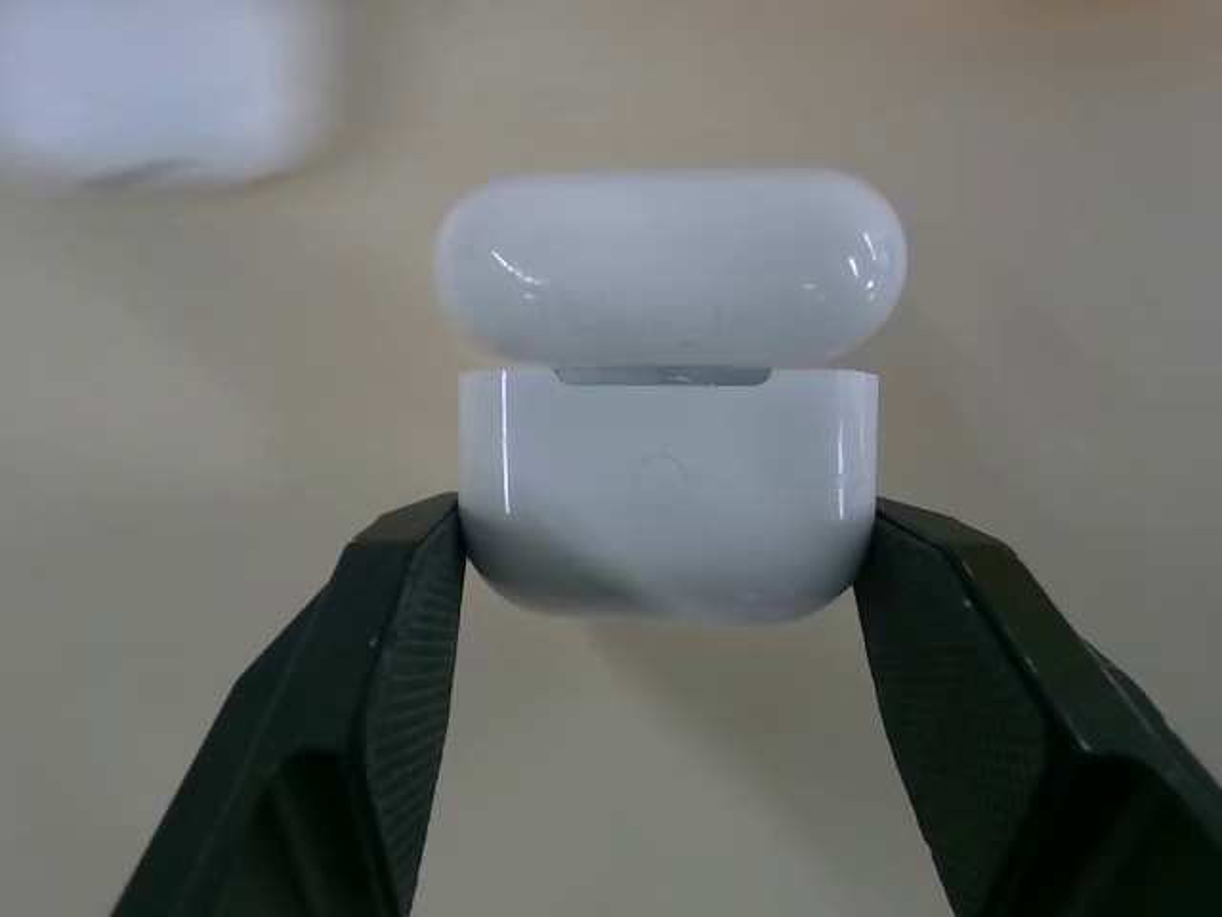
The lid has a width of 2.1 centimetres.
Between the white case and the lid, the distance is 2.7 centimetres.
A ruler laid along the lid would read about 5.1 centimetres.
